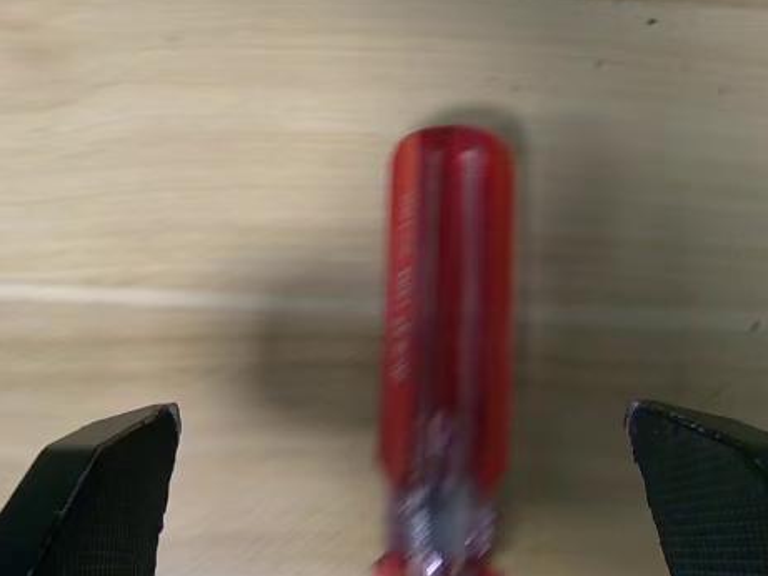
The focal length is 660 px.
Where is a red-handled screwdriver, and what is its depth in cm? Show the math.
Location: (445, 355)
Opposite edges: (380, 442), (506, 446)
Span in pixels = √((506 − 380)² + (446 − 442)²) = 126 px
True span ≈ 2.4 cm
Depth = focal length × true span / span in pixels = 660 × 2.4 / 126 = 12.6 cm
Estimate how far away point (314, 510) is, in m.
0.128
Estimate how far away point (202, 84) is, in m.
0.140
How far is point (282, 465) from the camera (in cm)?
12.9
